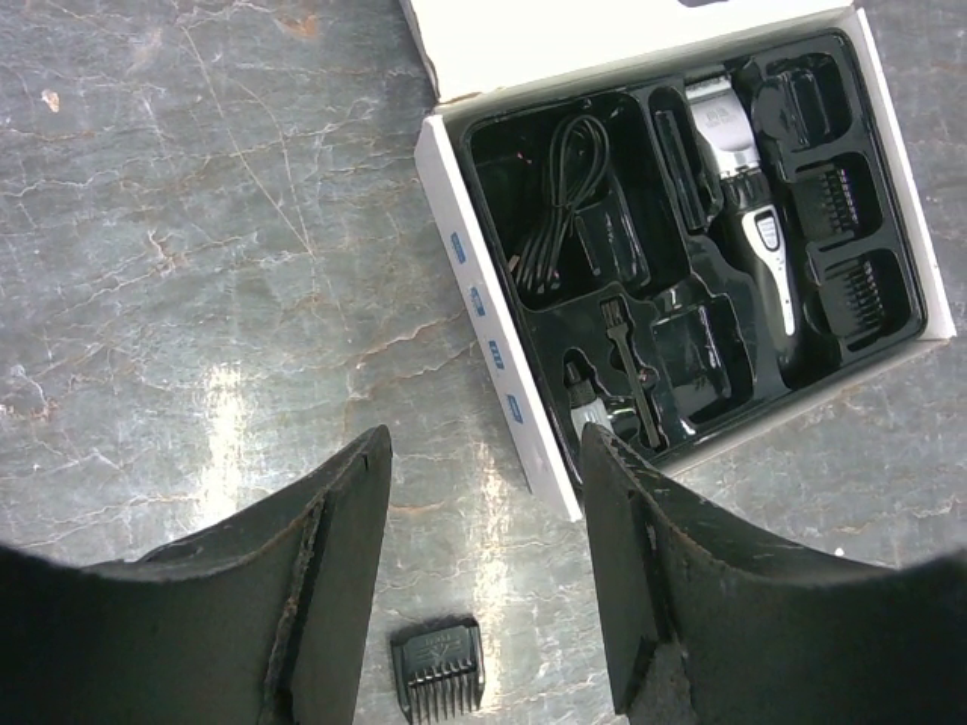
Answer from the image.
If someone wants the gripper to back off from the black-and-silver clipper, which way, left or right, should they move it in the camera's view?
[1] left [2] right
=> 1
To set a sponge in the opposite half of the image from the black-and-silver clipper, should the robot put it in the right or left half?
[1] left [2] right
=> 1
